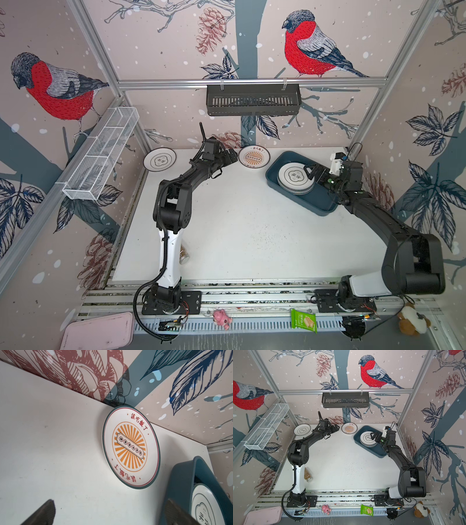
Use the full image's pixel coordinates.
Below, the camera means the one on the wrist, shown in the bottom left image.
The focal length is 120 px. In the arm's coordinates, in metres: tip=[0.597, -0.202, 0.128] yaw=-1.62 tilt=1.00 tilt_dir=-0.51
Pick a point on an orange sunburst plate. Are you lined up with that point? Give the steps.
Orange sunburst plate: pixel (130, 447)
Where the gripper would land if lowered straight down: (67, 498)
Offset right in the picture ≈ 0.129 m
Offset up in the picture ≈ 0.096 m
Picture right, in the arm's axes = (cos(yaw), sin(yaw)) = (cos(-1.62), sin(-1.62)) = (-0.049, -0.999)
Picture up, in the arm's axes = (-sin(yaw), cos(yaw)) = (0.999, -0.049)
Move = offset right × picture right + offset up × picture up = 0.129 × (-0.049, -0.999) + 0.096 × (0.999, -0.049) = (0.090, -0.134) m
Goal = tip + move = (0.597, -0.202) + (0.090, -0.134) = (0.687, -0.336) m
Distance to move = √(0.090² + (-0.134)²) = 0.161 m
Lined up (within 0.02 m)? 0.161 ≥ 0.02, so no
